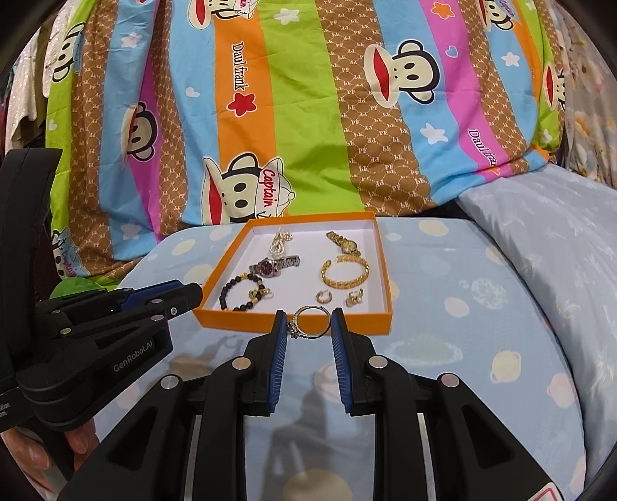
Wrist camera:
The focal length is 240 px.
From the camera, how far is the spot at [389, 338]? 0.207 m
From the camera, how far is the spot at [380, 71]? 0.410 m
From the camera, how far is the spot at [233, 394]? 0.063 m
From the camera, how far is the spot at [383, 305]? 0.241 m
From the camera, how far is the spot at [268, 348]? 0.090 m
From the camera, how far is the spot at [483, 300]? 0.215 m
